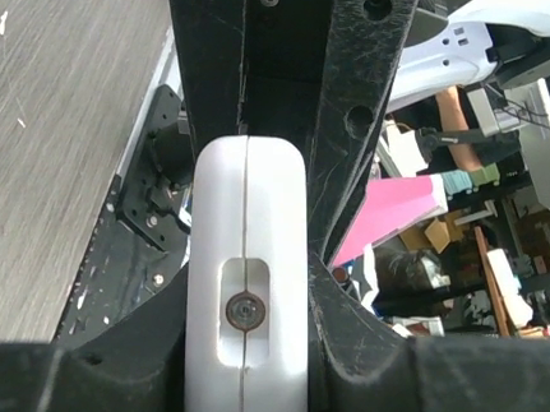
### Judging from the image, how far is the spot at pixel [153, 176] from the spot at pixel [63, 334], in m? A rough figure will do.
0.19 metres

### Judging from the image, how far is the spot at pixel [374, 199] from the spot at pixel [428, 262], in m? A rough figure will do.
2.64 metres

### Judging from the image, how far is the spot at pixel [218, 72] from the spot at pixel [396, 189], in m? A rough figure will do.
0.68 metres

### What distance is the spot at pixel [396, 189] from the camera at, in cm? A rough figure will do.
81 centimetres

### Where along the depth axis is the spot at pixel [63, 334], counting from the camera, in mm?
397 millimetres

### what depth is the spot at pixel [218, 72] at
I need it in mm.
154 millimetres

